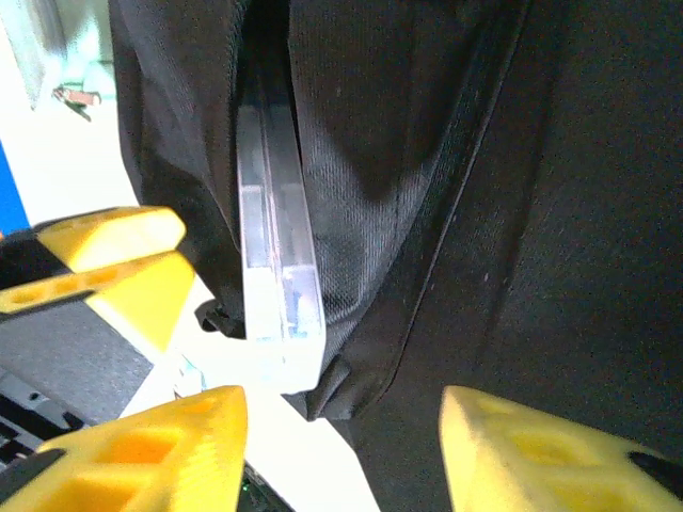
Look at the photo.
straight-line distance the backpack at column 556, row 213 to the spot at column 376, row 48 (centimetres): 6.2
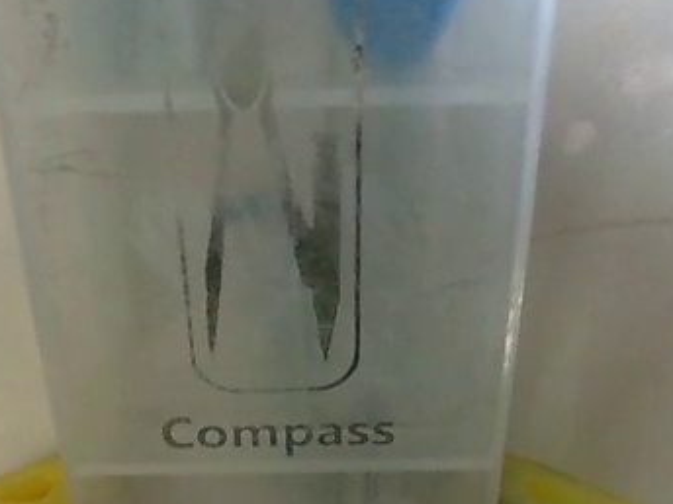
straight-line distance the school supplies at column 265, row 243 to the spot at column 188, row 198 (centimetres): 0.7
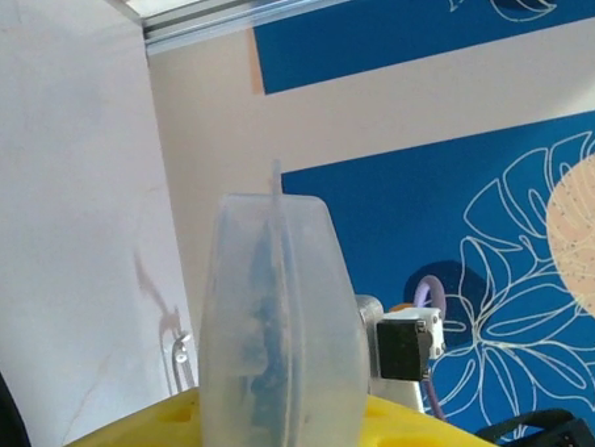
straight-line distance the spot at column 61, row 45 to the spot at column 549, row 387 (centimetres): 67.4
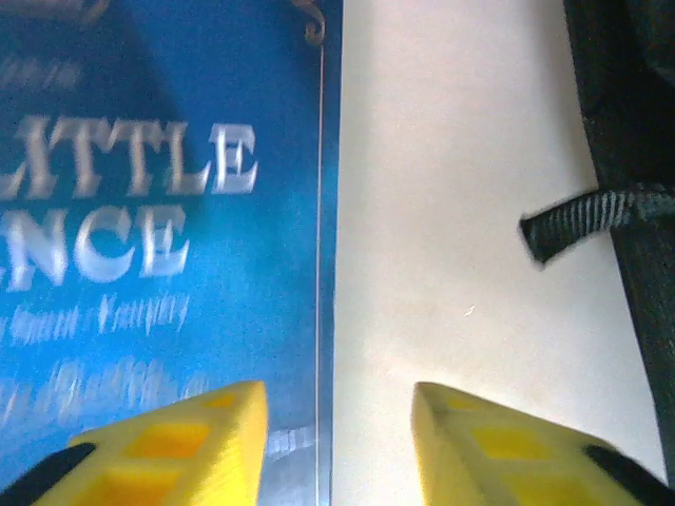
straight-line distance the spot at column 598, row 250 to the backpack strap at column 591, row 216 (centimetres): 3.9
